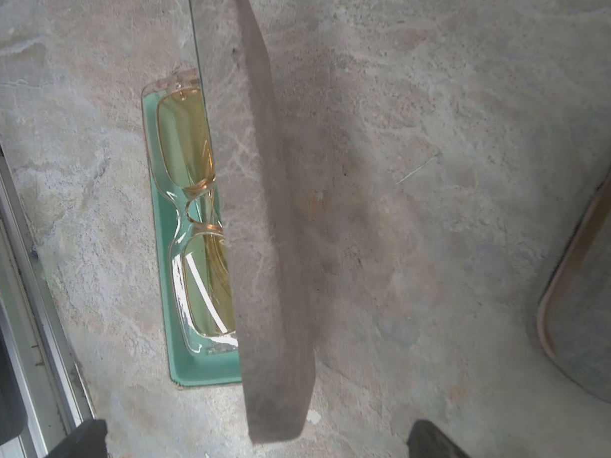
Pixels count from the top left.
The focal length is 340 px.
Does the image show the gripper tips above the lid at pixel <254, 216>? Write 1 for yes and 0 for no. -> 0.
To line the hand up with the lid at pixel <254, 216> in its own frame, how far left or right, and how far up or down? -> Left 0.2 centimeters, up 4.3 centimeters.
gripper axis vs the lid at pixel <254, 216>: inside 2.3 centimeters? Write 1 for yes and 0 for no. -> 0
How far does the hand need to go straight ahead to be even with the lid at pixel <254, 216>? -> Approx. 4.1 centimeters.
